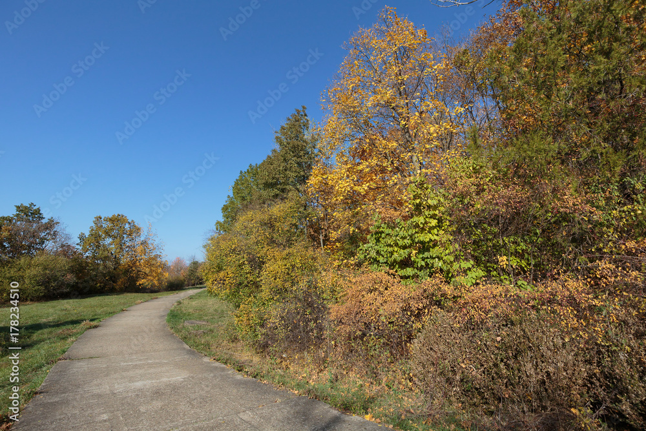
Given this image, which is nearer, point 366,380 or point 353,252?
point 366,380

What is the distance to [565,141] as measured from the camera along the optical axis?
18.5ft

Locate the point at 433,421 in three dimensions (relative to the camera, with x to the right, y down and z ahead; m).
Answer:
(1.45, 2.70, 4.17)

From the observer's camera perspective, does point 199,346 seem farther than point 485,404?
Yes

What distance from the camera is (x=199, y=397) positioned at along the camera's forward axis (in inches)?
208

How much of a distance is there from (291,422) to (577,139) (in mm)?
6457

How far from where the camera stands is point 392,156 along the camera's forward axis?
11930 mm

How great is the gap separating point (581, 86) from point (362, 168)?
6477mm

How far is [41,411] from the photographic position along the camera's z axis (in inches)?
185

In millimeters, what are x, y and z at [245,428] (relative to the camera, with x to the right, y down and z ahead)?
(-1021, 2787, 4164)

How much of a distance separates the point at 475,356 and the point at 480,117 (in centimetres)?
903

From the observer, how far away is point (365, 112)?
11812mm

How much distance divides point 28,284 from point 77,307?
6.84 metres

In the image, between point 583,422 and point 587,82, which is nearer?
point 583,422

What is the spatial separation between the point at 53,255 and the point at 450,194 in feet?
123

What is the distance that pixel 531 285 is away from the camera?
215 inches

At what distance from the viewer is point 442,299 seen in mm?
5820

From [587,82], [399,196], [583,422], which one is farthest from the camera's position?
[399,196]

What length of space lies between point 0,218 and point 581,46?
46282 millimetres

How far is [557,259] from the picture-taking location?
18.3 feet

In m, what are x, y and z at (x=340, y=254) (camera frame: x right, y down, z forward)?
(0.57, 1.25, 10.24)

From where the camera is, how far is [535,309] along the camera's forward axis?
4715 millimetres

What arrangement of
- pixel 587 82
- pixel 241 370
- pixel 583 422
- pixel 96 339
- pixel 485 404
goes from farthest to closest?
pixel 96 339 > pixel 241 370 > pixel 587 82 > pixel 485 404 > pixel 583 422
